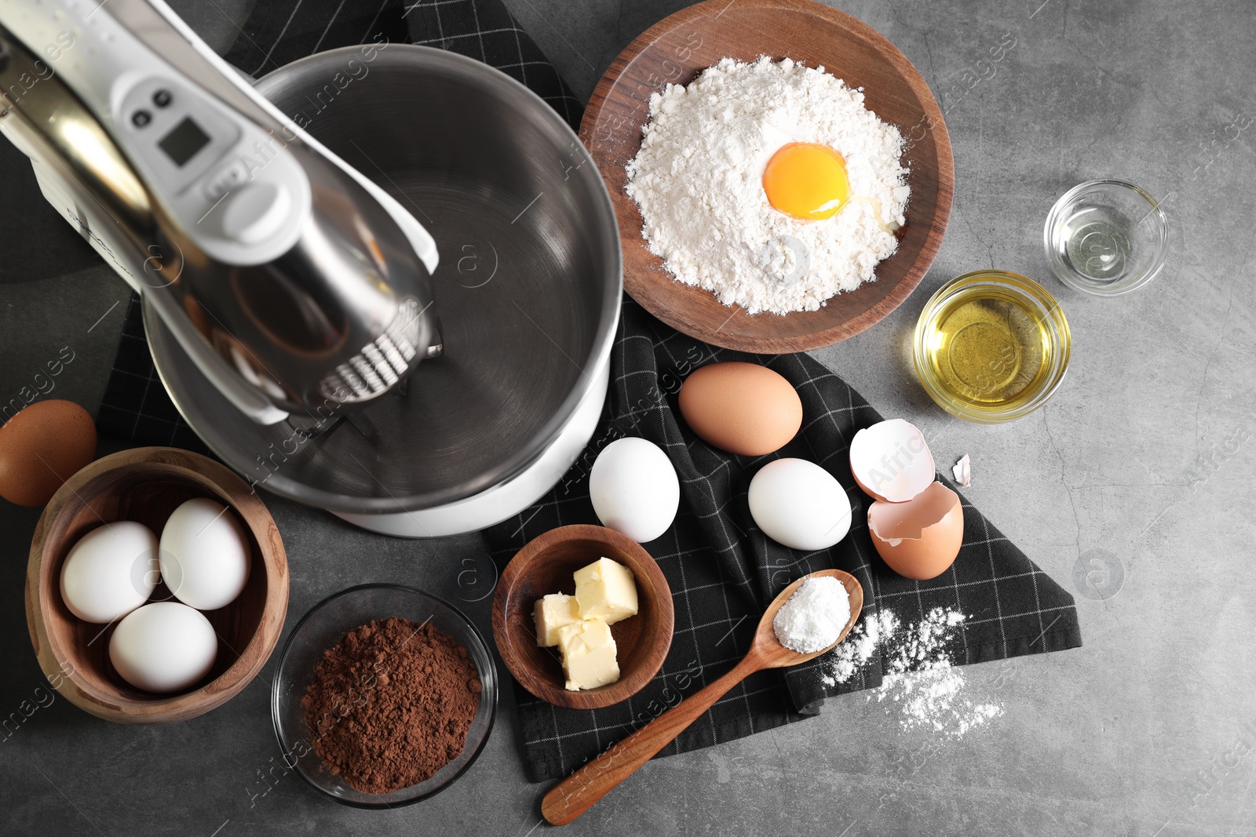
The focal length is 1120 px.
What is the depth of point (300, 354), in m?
0.382
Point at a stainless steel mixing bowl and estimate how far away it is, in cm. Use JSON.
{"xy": [481, 285], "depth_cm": 54.3}
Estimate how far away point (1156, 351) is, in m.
0.615
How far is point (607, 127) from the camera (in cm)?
56.1
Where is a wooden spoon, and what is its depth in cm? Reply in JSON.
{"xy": [684, 711], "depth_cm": 54.9}
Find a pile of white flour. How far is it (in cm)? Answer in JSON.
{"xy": [730, 188], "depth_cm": 54.2}
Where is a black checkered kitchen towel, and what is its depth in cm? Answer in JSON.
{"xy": [763, 565], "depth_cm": 56.1}
